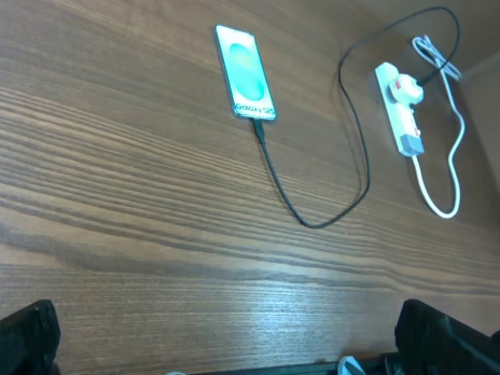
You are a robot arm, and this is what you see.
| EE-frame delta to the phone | Right 1 centimetre, then up 3 centimetres, then forward 45 centimetres |
